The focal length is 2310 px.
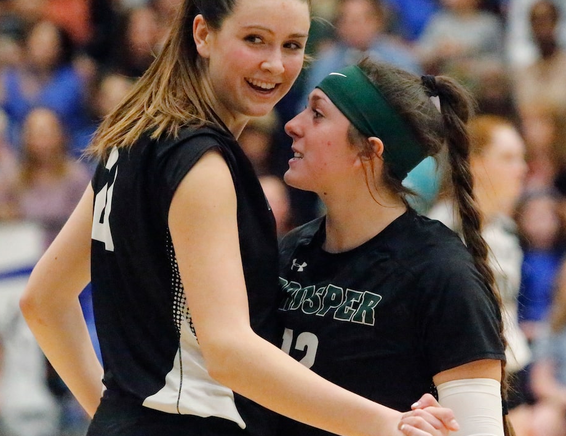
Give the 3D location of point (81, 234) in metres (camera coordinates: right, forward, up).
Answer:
(-0.49, 5.56, -0.04)

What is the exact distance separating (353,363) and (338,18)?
11.2 metres

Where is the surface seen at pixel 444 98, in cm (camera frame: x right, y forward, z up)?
(40, 575, 30)

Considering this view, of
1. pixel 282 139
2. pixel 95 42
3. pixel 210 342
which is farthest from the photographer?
pixel 95 42

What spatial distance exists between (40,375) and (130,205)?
347 inches

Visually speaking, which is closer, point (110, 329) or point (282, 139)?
point (110, 329)

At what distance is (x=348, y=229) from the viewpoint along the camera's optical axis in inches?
221

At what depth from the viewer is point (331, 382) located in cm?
520

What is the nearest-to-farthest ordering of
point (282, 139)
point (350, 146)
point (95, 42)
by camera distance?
point (350, 146) → point (282, 139) → point (95, 42)

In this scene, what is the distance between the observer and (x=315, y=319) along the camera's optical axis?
5.38 meters

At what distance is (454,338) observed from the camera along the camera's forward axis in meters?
5.00

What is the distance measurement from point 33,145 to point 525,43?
11.7ft

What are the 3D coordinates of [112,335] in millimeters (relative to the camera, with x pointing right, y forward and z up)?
(-371, 5035, -257)

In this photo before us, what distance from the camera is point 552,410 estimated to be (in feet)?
40.2

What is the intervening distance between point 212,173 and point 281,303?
95 cm

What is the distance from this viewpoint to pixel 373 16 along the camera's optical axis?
1601 cm

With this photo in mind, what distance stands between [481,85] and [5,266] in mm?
3205

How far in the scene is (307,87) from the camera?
50.7ft

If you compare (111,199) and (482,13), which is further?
(482,13)

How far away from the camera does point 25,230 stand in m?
13.8

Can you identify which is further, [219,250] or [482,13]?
[482,13]

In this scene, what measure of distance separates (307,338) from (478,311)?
0.52 m

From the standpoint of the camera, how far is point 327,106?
564 cm
